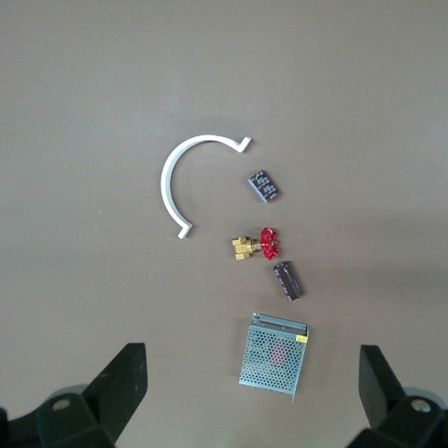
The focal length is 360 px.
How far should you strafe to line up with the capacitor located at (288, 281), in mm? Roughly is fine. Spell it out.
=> right by thirty-two millimetres
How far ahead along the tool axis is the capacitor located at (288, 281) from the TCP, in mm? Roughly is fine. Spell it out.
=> four hundred thirty-two millimetres
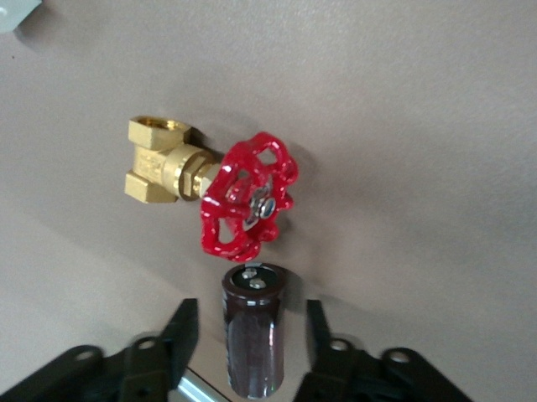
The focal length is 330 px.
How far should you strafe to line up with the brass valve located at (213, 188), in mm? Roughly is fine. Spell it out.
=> left by eight millimetres
